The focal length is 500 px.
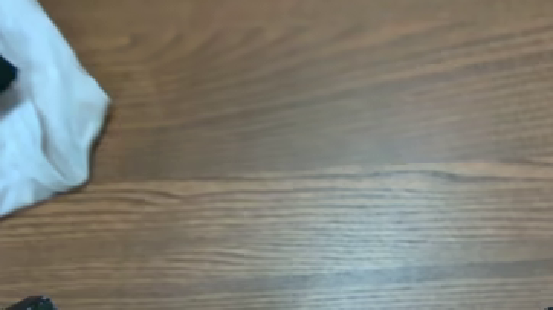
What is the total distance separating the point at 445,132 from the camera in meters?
0.360

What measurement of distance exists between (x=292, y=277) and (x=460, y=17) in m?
0.247

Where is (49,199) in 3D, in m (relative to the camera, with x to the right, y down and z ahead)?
(-0.156, 0.030, 0.348)

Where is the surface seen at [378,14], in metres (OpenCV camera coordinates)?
(0.083, -0.114, 0.398)

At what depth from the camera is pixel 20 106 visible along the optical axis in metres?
0.335

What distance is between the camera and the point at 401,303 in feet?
1.047

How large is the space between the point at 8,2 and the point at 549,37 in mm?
409

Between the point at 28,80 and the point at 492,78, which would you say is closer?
the point at 28,80

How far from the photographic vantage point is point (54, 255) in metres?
0.334

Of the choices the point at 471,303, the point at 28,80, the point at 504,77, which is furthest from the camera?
the point at 504,77

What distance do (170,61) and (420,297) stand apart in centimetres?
24.9

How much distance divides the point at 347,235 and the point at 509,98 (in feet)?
0.543

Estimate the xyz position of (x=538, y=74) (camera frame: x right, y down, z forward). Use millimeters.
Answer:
(204, -63, 376)

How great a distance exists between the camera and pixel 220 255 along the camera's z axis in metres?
0.332

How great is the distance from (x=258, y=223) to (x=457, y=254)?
0.444 ft

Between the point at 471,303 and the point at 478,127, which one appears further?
the point at 478,127

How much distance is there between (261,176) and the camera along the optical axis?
0.351 meters

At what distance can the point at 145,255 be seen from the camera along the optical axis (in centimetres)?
33.3

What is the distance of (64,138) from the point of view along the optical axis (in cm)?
34.1

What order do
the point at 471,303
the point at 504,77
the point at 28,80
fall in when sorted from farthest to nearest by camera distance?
the point at 504,77 > the point at 28,80 > the point at 471,303

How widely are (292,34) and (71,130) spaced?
178mm

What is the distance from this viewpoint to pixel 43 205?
346 millimetres

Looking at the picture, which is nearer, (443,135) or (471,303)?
(471,303)
